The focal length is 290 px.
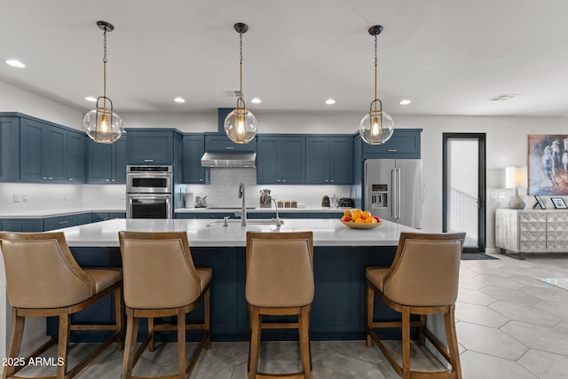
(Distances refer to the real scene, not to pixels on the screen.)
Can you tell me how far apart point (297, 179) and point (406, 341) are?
3.77m

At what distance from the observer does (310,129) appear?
5566 mm

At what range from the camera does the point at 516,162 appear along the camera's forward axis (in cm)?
560

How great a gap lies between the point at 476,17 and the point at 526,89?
249 centimetres

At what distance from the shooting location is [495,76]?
3.68 metres

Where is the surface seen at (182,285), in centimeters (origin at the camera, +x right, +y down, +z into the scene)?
(-60, 56, 171)

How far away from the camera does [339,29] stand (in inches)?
103

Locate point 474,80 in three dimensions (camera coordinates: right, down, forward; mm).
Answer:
(2491, -1428, 3797)

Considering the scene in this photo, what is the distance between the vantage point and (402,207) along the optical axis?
480 cm

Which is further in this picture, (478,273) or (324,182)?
(324,182)

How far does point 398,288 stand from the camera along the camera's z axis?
69.7 inches

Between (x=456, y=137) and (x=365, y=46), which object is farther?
(x=456, y=137)

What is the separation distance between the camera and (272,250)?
5.51 feet

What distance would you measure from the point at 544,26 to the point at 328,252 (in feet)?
9.01

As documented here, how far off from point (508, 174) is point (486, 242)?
1369mm

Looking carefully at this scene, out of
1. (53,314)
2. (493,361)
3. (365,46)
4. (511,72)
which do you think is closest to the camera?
(53,314)

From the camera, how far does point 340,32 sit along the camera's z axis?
2.66 meters

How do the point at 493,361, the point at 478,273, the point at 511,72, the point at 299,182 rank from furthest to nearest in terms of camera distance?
the point at 299,182, the point at 478,273, the point at 511,72, the point at 493,361

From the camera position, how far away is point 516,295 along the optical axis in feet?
11.4

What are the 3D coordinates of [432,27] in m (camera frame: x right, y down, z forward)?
(1.32, -1.43, 2.58)

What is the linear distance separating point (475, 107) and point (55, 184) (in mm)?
7224

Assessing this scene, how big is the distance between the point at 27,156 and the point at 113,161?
1.29m

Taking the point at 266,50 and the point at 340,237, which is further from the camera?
the point at 266,50
